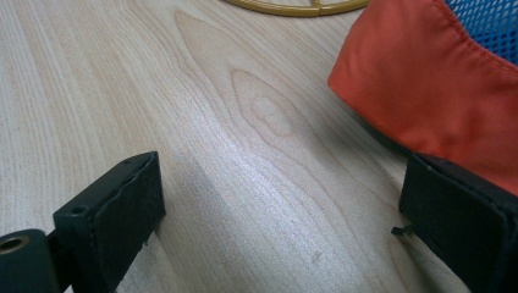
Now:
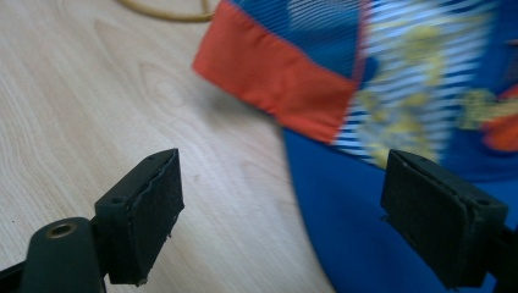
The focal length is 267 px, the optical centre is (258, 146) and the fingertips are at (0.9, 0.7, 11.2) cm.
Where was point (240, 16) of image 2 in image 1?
[435, 8]
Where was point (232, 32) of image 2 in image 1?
[418, 32]
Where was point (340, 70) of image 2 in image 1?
out of view
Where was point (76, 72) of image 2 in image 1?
[149, 76]
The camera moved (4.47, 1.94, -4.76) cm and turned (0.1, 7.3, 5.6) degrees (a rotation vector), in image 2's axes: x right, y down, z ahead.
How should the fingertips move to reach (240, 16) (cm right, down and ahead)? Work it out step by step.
Same point in image 1: (435, 8)
Lens distortion: small
With the camera's turn undone = (435, 8) rotated by (-0.1, -7.3, -5.6) degrees = (377, 4)
Parallax in x = 377 - 240 = 137 px
Pixels from centre = 377 - 258 = 119 px
Depth = (focal length * move right - pixels from centre * move ahead) / parallax = (267 * 4.47 - 119 * (-4.76)) / 137 = (1193.49 - (-566.44)) / 137 = 1759.93 / 137 = 12.8 cm
Right of the camera = (x - centre x) * depth / focal length = (240 - 258) * 12.8 / 267 = -0.9 cm
Down from the camera = (y - centre y) * depth / focal length = (16 - 146) * 12.8 / 267 = -6.2 cm
Offset = (right, down, depth) - fingertips = (-0.9, -6.2, 12.8) - (0.9, 0.7, 11.2) = (-1.8, -6.9, 1.6) cm
Between the fingers? no
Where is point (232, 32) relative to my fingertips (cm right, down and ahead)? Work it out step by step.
Same point in image 1: (418, 32)
Lens distortion: small
With the camera's turn undone = (418, 32) rotated by (-0.1, -7.3, -5.6) degrees = (364, 27)
Parallax in x = 364 - 232 = 132 px
Pixels from centre = 364 - 258 = 106 px
Depth = (focal length * move right - pixels from centre * move ahead) / parallax = (267 * 4.47 - 106 * (-4.76)) / 132 = (1193.49 - (-504.56)) / 132 = 1698.05 / 132 = 12.9 cm
Right of the camera = (x - centre x) * depth / focal length = (232 - 258) * 12.9 / 267 = -1.3 cm
Down from the camera = (y - centre y) * depth / focal length = (32 - 146) * 12.9 / 267 = -5.5 cm
Offset = (right, down, depth) - fingertips = (-1.3, -5.5, 12.9) - (0.9, 0.7, 11.2) = (-2.2, -6.2, 1.7) cm
Between the fingers? no
